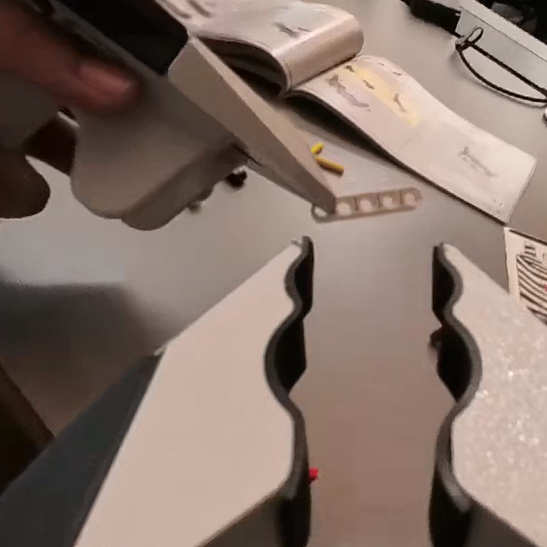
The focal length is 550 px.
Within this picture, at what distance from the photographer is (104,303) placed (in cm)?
25.3

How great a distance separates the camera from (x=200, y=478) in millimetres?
75

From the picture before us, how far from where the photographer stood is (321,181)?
0.594ft

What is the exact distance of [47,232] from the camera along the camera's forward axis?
27.6cm

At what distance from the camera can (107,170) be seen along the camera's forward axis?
178mm

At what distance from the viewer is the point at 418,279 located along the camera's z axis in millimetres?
306

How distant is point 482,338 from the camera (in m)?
0.092

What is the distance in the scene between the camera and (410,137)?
416 millimetres

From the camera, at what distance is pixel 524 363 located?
0.085 m
